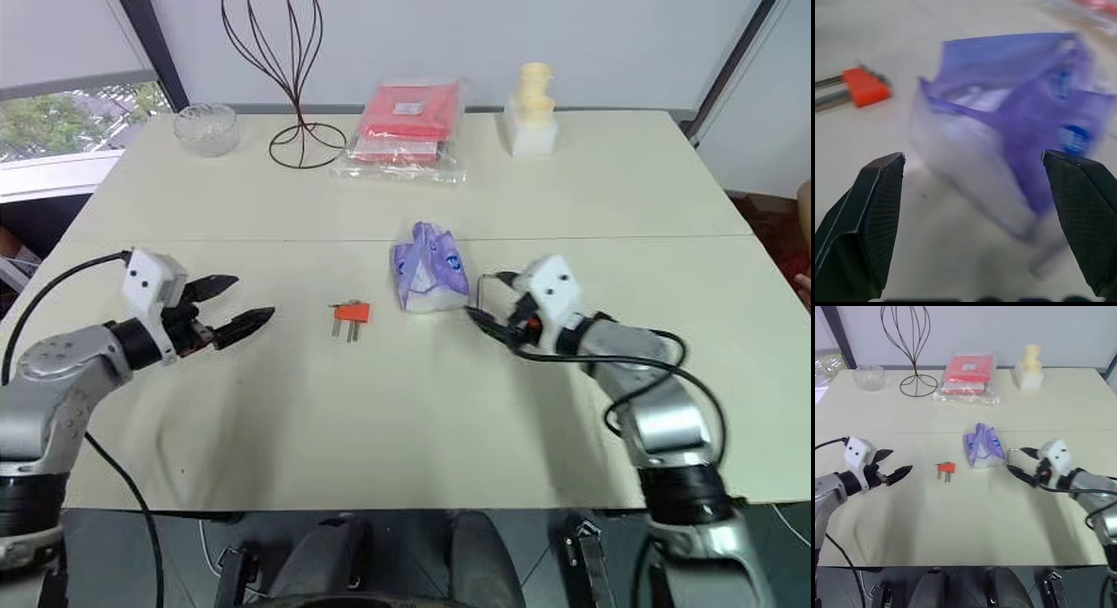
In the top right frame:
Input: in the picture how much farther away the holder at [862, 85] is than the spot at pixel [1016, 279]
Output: 2.9 inches.
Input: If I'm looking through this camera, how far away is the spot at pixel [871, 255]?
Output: 2.5 inches.
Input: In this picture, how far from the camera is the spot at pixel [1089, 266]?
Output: 2.9 inches.
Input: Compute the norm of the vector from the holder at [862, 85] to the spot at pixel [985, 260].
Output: 6.6 inches.
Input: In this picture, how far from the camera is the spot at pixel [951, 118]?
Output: 4.4 inches.
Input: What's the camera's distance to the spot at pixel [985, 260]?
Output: 5.3 inches.
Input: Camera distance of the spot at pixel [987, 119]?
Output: 4.2 inches.
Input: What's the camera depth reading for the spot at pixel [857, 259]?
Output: 2.3 inches.
